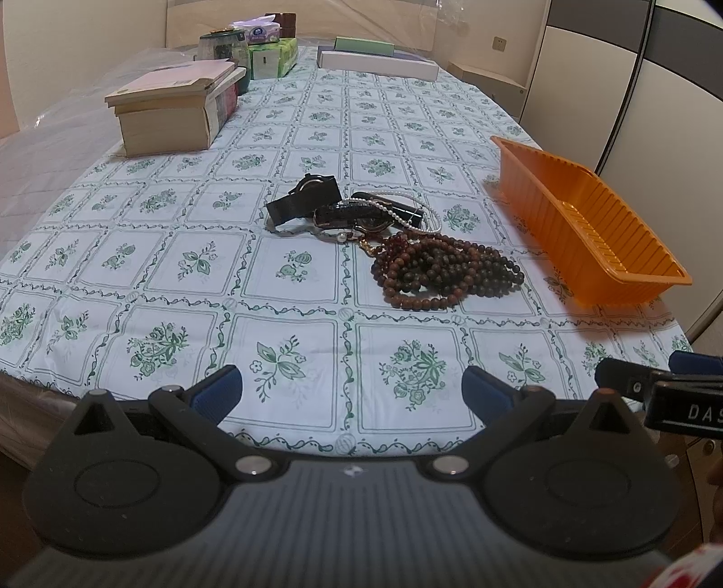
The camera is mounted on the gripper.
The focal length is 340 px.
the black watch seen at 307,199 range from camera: 29.7 cm
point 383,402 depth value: 19.2 cm
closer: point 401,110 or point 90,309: point 90,309
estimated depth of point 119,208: 31.3 cm
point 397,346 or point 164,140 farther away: point 164,140
